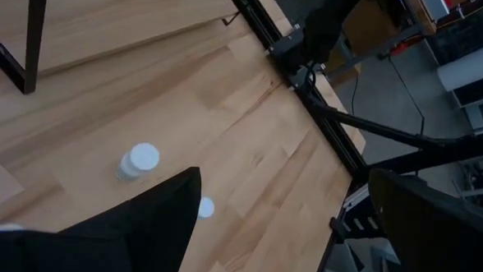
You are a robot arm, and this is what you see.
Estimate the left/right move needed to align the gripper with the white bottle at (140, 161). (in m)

0.154m to the left

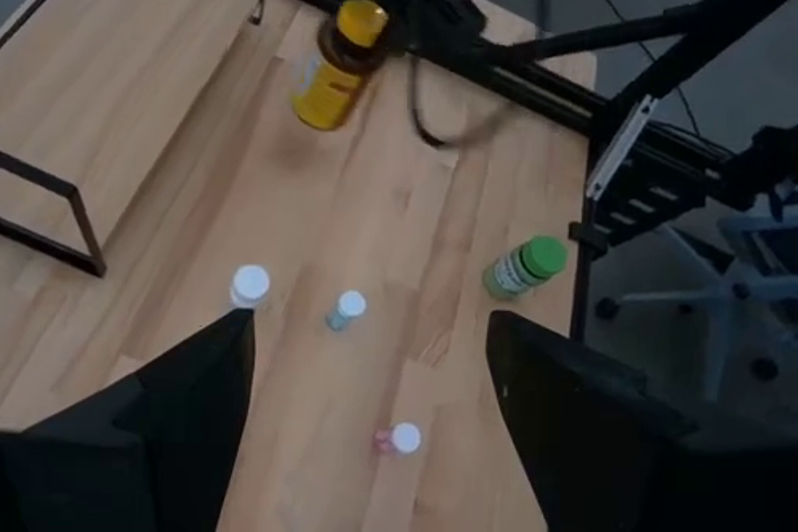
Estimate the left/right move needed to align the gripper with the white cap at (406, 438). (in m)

0.055m to the right

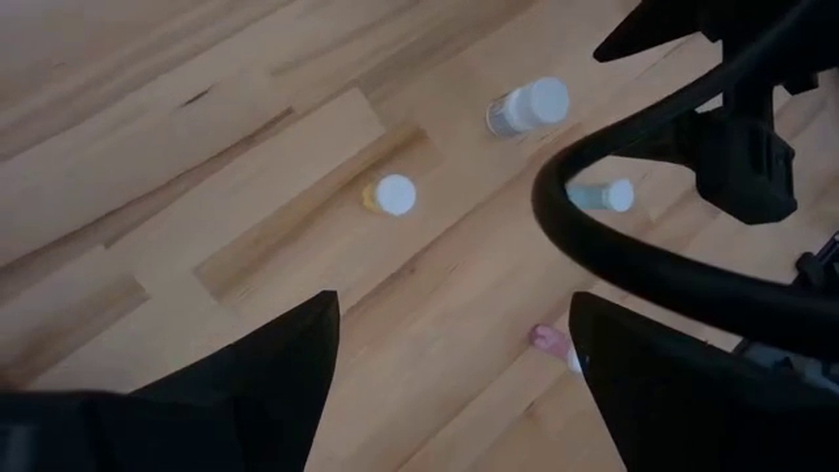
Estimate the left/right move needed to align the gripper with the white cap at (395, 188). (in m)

0.028m to the left

